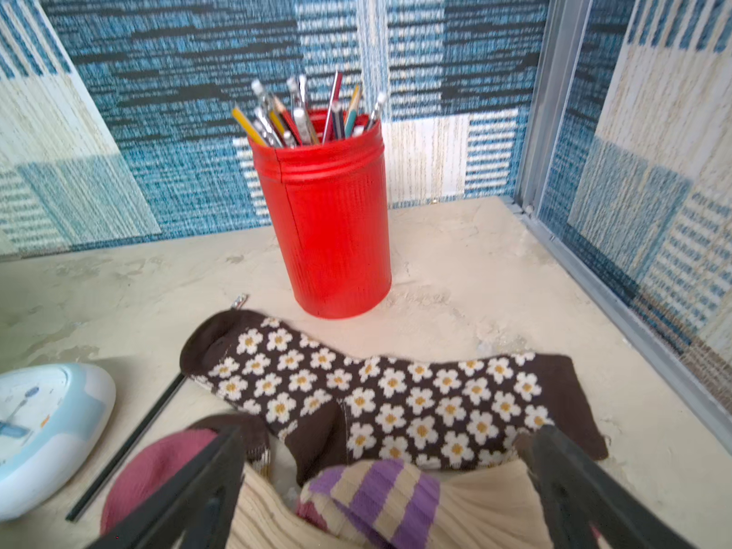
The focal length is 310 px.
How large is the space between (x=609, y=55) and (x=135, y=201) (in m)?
0.611

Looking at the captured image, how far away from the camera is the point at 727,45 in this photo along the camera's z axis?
20.4 cm

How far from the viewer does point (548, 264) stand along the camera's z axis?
0.331m

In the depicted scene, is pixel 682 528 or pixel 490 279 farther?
pixel 490 279

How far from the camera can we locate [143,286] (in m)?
0.375

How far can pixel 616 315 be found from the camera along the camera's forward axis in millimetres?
269

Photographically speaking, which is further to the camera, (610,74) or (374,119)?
(610,74)

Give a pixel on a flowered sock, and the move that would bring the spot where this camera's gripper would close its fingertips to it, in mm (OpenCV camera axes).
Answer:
(381,390), offset (5, 33, 142)

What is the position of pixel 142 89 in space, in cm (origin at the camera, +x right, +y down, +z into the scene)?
(-26.3, -20.5, 38.6)

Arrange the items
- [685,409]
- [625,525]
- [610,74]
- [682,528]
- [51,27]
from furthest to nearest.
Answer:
[51,27]
[610,74]
[685,409]
[682,528]
[625,525]

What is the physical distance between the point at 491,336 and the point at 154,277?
1.261 ft

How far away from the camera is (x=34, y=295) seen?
0.384 m

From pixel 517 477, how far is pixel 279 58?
0.447 m

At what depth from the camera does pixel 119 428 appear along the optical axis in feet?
0.808

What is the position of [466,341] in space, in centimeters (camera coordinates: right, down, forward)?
(9.0, 5.5, 26.8)

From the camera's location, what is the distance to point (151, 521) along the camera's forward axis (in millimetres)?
66

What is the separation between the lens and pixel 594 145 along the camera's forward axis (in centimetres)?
33.3

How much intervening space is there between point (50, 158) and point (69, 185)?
33mm
